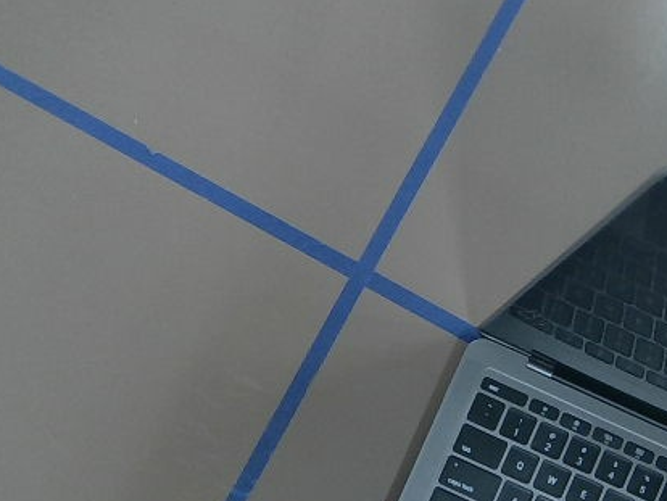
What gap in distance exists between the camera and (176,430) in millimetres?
414

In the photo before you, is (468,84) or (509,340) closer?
(509,340)

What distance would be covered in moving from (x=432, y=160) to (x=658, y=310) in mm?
162

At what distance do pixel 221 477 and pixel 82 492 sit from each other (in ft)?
0.248

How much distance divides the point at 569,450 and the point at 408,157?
0.186 m

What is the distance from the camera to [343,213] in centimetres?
42.0

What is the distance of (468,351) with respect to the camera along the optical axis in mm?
406

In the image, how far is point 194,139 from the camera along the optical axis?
42.6 cm

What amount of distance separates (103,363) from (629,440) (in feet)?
0.960

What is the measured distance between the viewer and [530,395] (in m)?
0.403

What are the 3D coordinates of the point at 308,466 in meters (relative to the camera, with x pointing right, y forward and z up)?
(-0.014, 0.410, -0.119)

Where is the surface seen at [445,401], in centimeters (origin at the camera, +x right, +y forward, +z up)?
(6.1, 40.4, -8.3)

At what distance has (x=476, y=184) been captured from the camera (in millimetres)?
419

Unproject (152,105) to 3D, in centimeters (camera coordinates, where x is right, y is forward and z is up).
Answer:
(-10.1, 42.8, 8.1)

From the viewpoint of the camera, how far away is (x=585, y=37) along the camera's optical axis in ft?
1.391

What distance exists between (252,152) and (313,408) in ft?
0.482

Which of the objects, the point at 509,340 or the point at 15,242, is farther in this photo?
the point at 15,242

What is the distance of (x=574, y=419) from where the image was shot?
0.401 metres

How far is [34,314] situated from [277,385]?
0.139m

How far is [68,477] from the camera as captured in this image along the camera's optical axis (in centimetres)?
41.3
